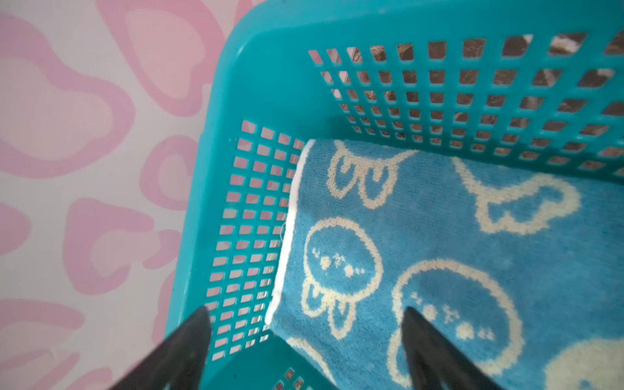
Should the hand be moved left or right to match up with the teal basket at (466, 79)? right
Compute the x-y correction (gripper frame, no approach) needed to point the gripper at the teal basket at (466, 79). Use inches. 2.5 right, 3.4 up
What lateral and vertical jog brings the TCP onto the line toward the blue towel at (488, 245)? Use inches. 3.2 right, 1.1 up
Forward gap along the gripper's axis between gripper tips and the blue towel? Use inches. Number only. 0.5
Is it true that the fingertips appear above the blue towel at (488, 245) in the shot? no
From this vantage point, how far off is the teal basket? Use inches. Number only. 3.3
